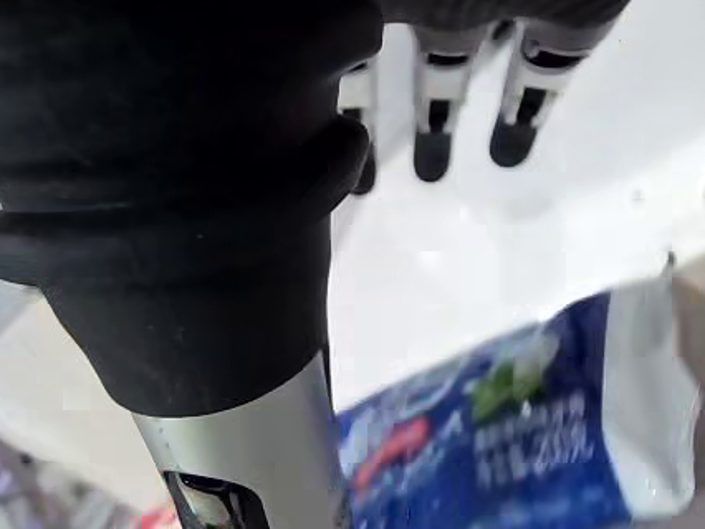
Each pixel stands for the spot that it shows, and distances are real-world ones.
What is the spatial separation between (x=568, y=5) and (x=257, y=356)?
70mm

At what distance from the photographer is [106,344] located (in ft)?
0.203

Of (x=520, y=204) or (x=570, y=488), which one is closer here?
(x=570, y=488)

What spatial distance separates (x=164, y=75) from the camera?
0.144ft

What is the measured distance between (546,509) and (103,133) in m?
0.170

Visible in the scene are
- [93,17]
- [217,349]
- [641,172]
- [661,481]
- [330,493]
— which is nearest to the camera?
[93,17]

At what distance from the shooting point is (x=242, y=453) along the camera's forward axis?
70 mm

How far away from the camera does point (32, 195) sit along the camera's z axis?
0.053m

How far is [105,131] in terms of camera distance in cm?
4.6

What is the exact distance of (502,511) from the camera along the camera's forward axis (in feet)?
0.512

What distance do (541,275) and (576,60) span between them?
244mm

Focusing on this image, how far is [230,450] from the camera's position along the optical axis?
0.226 ft

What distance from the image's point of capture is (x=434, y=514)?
15.2 centimetres

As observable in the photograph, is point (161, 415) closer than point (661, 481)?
Yes

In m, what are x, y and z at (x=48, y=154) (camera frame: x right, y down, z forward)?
(-0.028, -0.010, 0.049)

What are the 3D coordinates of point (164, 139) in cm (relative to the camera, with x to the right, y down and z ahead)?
(-1.7, -1.2, 4.8)

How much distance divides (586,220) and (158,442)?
0.332 meters

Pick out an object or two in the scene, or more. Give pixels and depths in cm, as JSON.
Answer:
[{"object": "tube", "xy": [540, 440], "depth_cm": 14.9}]
